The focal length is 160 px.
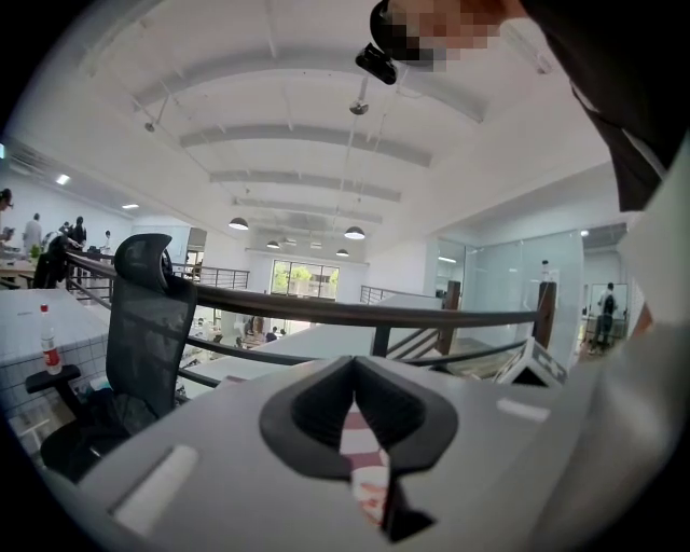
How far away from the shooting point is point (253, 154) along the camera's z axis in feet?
9.29

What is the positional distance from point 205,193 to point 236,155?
1.55 m

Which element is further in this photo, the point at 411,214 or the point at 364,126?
the point at 411,214

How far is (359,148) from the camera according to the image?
2553 millimetres

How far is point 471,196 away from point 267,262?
5942 mm

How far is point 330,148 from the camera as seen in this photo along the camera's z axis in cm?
275.4

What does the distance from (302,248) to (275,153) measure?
3.33m

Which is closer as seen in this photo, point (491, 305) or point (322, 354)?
point (322, 354)

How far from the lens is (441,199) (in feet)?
8.76

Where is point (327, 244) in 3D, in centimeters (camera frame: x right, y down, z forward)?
(-79.4, -117.4, 587.8)

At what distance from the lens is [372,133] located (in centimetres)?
232.8

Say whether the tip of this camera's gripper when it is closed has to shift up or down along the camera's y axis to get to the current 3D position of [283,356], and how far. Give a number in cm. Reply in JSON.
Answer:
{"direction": "down", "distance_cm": 24.1}

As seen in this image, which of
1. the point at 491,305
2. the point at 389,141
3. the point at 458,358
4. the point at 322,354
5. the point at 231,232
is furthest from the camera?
the point at 231,232

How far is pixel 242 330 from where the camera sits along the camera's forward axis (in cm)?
601.0

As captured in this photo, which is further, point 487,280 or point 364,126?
point 487,280

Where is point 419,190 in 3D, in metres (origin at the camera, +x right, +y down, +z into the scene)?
(1.652, -2.004, 3.372)

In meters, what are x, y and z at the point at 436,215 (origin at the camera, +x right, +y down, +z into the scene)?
(1.697, -1.192, 2.854)

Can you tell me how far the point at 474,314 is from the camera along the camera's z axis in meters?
0.63

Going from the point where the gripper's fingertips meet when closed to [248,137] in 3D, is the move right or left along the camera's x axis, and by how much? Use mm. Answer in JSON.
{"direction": "left", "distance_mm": 1901}

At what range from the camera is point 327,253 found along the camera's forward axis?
230.89 inches

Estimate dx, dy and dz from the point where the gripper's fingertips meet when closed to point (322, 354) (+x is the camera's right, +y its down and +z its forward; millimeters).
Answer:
(-334, 927, 1809)

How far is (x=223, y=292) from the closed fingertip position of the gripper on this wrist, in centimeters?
57.8

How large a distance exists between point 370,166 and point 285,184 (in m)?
2.20

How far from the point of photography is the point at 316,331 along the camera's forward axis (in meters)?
1.97

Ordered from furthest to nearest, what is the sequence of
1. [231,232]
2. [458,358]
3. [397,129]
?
[231,232] → [397,129] → [458,358]

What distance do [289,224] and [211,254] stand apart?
2.79 metres

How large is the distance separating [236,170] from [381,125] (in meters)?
3.69
